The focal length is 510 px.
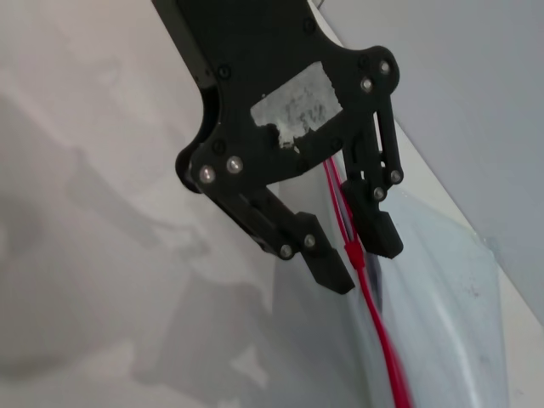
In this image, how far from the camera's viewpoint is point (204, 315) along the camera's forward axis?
286 mm

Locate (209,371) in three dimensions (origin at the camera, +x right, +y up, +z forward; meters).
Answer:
(-0.036, -0.087, 0.271)

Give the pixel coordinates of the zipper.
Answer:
[387, 347]

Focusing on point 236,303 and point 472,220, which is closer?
point 236,303

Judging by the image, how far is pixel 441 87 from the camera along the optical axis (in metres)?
0.474

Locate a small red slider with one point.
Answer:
(352, 252)

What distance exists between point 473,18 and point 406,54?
0.238ft

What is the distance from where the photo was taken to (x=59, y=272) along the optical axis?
10.22 inches

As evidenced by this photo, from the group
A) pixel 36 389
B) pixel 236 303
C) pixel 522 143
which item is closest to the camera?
pixel 36 389

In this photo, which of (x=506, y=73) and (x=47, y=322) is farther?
(x=506, y=73)

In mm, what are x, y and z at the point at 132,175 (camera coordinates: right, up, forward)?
(-88, 18, 311)

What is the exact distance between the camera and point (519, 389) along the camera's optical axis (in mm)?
369

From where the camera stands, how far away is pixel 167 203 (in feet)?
1.024

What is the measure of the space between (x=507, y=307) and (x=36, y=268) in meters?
0.346

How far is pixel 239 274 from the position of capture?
0.310 meters

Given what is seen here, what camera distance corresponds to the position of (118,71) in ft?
1.159

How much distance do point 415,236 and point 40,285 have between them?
26.3cm

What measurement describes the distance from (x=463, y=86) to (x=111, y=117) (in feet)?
0.989

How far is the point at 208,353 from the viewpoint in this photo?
10.85 inches
